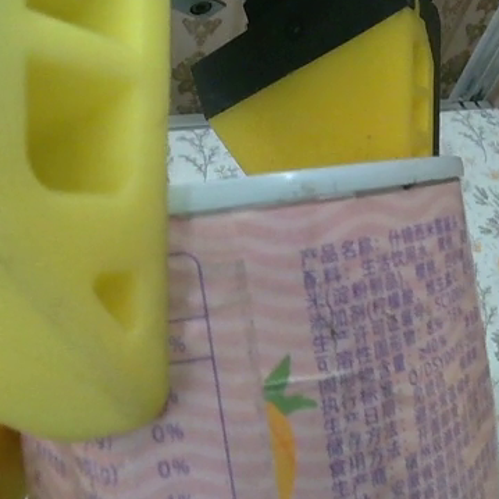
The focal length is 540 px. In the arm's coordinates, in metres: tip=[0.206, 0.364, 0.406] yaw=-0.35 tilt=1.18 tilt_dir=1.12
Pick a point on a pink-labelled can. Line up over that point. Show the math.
Pink-labelled can: at (330, 409)
Going straight down, the gripper lands at: (308, 407)
Gap right in the image ~ -0.007 m (measured parallel to the ground, though from here the point appears right of the landing spot)
Gap up in the image ~ -0.013 m
Image right, in the arm's axes = (cos(yaw), sin(yaw)) = (cos(-0.35), sin(-0.35)) = (0.939, -0.343)
Image up, in the arm's axes = (-sin(yaw), cos(yaw)) = (0.343, 0.939)
Move = gap right * image right + gap up * image up = -0.007 * (0.939, -0.343) + (-0.013) * (0.343, 0.939) = (-0.011, -0.010) m
Goal = tip + move = (0.206, 0.364) + (-0.011, -0.010) = (0.195, 0.354) m
Distance to move = sqrt((-0.011)**2 + (-0.010)**2) = 0.015 m
Already lined up (within 0.02 m)? 0.015 < 0.02, so yes
